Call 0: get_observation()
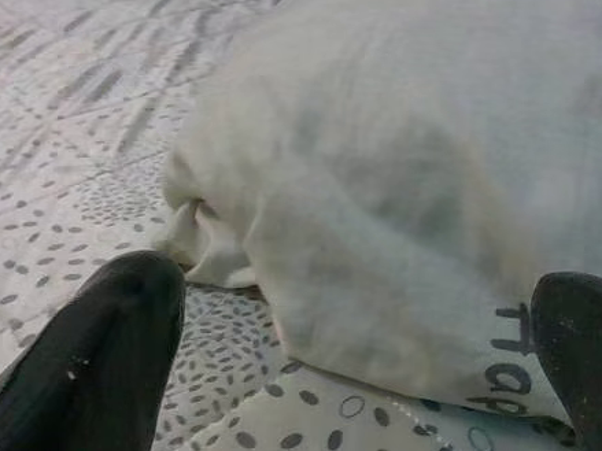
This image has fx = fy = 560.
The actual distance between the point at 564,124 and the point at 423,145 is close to 0.04 metres.
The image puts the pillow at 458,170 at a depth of 0.18 metres.
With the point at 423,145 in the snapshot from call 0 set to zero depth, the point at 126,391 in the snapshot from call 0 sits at -0.11 metres.
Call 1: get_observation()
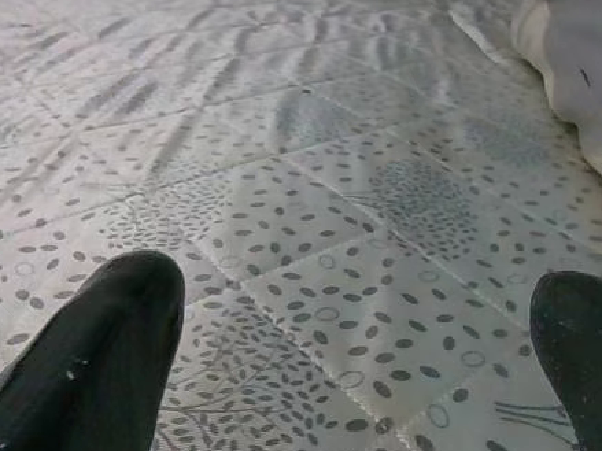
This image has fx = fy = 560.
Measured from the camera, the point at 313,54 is 0.58 metres away.
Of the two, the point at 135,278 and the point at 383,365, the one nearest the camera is the point at 135,278.
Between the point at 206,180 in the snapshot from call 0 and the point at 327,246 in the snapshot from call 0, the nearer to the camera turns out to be the point at 327,246 in the snapshot from call 0.
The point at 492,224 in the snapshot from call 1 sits 0.33 metres from the camera.
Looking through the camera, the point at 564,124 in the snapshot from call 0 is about 0.17 metres away.
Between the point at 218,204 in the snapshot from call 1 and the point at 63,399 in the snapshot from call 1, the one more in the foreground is the point at 63,399 in the snapshot from call 1.
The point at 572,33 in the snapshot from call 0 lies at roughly 0.18 metres from the camera.
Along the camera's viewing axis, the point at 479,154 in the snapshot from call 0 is 0.18 metres out.
